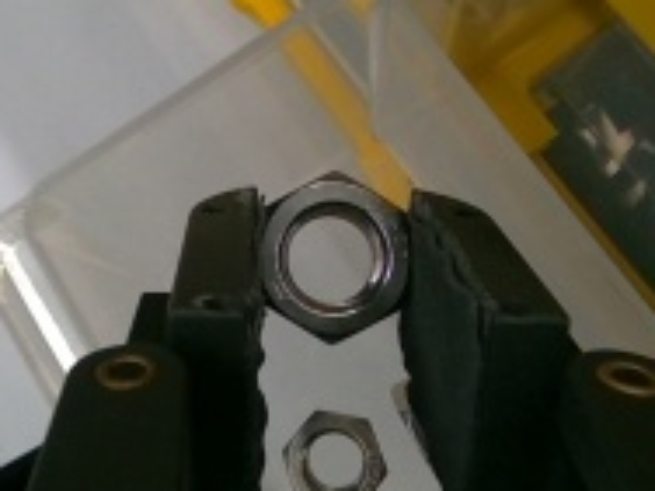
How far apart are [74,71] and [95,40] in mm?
18

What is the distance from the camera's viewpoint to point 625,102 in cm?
20.3

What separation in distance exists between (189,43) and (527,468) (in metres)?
0.29

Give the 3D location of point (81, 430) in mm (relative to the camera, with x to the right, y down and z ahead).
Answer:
(-20, 15, 60)

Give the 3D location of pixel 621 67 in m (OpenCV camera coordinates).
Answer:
(0.077, -0.047, 0.204)

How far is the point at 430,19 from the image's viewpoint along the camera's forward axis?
15.1 centimetres

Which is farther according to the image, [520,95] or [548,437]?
[520,95]

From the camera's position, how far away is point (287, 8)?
30.6 cm

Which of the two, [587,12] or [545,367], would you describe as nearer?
[545,367]

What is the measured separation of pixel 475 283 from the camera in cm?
7.9

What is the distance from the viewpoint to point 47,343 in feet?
0.36

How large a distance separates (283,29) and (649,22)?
0.05 metres

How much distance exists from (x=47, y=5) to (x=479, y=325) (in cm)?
32.4

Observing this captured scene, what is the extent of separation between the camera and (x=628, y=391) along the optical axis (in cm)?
6.9

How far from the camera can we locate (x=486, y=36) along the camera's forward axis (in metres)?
0.18

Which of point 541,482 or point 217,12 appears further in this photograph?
point 217,12

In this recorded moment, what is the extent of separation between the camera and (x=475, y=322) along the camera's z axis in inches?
2.96

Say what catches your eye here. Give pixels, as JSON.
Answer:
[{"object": "clear plastic drawer", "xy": [113, 179]}, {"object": "shiny silver hexagonal steel nut", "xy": [332, 255]}]
